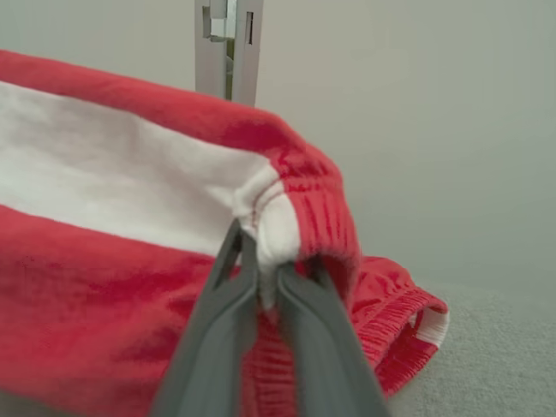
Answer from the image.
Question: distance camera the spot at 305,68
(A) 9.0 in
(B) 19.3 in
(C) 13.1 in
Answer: B

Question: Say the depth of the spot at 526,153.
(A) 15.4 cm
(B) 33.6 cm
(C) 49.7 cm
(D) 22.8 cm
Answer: C

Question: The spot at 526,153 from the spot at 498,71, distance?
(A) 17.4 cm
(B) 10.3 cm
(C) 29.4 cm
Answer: B

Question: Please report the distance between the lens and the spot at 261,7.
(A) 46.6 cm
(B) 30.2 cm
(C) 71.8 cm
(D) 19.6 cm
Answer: A

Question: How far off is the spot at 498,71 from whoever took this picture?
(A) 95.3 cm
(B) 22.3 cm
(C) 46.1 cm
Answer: C

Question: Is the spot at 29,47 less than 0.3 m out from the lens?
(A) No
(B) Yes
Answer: A

